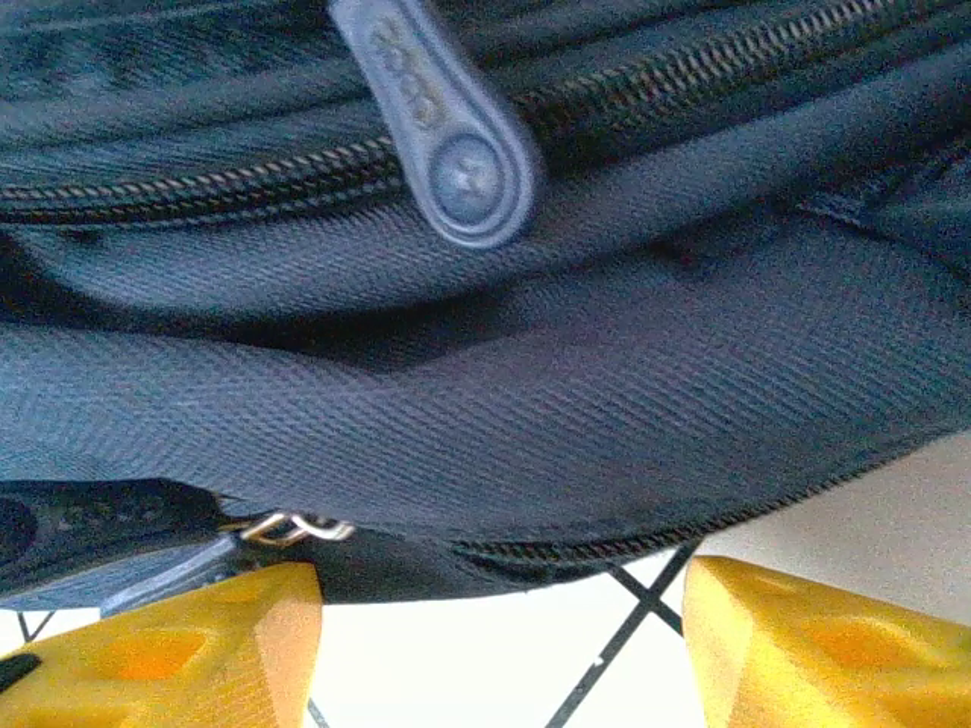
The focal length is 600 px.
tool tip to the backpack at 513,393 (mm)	41
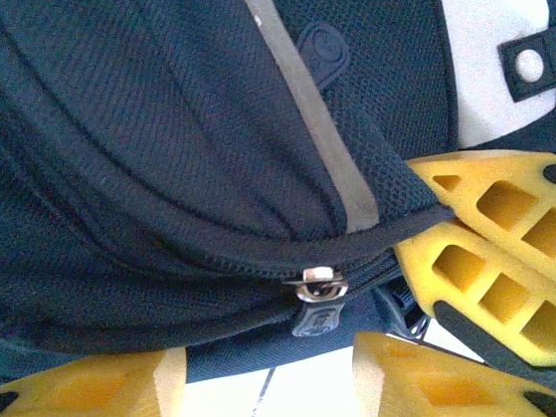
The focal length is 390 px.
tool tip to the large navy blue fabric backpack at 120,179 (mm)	53
